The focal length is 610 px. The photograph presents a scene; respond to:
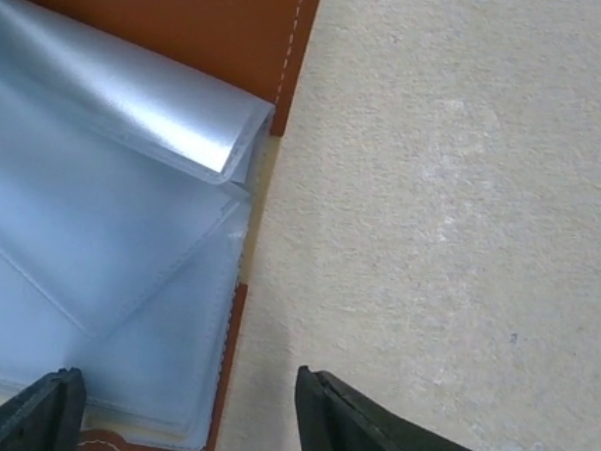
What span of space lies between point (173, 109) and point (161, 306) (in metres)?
0.05

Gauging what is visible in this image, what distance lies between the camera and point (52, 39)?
115 millimetres

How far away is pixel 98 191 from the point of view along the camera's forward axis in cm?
13.7

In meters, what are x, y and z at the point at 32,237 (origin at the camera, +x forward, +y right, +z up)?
(0.137, -0.064, -0.003)

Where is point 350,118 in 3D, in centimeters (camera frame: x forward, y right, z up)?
(15.9, 1.2, 2.7)

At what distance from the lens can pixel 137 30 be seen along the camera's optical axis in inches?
5.17

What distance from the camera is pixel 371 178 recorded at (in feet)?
0.53

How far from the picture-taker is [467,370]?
175 millimetres

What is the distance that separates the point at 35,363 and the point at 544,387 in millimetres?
138

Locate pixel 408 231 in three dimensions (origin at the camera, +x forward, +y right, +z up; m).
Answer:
(0.166, 0.027, -0.002)

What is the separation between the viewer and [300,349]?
0.17 m

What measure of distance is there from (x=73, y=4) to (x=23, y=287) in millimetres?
67

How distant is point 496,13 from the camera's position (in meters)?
0.16

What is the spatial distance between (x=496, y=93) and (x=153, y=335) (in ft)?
0.34

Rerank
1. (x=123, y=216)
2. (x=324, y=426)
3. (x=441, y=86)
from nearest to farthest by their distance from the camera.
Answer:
(x=324, y=426) < (x=123, y=216) < (x=441, y=86)

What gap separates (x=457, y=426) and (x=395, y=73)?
98 mm

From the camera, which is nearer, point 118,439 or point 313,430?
point 313,430

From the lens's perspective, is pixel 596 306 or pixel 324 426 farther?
pixel 596 306

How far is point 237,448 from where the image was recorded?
0.17 metres

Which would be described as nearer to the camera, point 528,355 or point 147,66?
point 147,66

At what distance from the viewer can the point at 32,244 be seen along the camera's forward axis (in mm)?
137

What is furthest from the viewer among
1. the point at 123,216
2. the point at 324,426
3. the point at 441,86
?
the point at 441,86
